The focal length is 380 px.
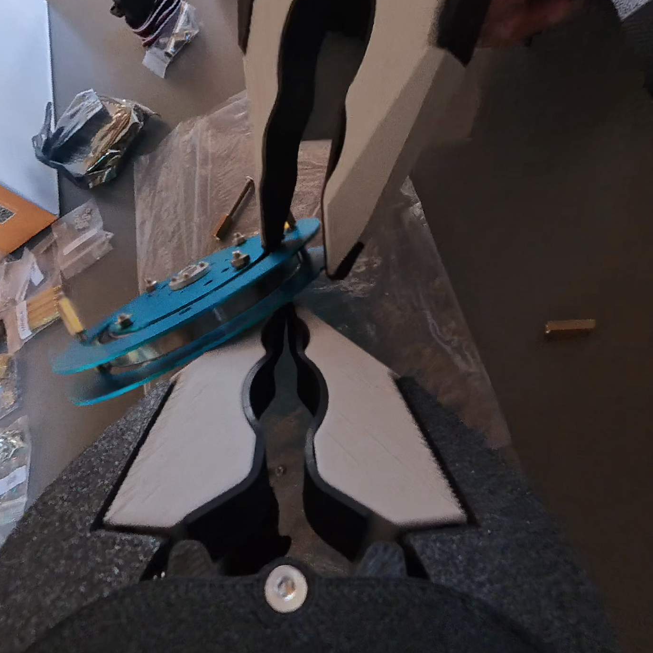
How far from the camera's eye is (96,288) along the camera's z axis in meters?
0.250

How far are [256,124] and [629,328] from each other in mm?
153

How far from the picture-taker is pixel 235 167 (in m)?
0.241

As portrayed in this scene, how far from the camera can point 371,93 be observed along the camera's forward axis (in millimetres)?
103

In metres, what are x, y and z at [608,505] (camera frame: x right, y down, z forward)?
(0.095, 0.061, 0.137)

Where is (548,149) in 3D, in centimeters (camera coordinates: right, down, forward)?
(9.7, -7.8, 18.4)

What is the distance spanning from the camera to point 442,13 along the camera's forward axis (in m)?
0.090

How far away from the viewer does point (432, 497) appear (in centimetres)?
6.9

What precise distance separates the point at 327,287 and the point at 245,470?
0.134m

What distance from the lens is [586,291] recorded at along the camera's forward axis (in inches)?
6.33

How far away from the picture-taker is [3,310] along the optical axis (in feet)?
0.882

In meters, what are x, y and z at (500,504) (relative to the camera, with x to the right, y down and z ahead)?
(0.030, 0.031, 0.069)

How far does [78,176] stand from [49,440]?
0.611 ft

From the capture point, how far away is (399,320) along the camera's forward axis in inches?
7.05

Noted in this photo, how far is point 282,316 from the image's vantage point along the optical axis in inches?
5.11
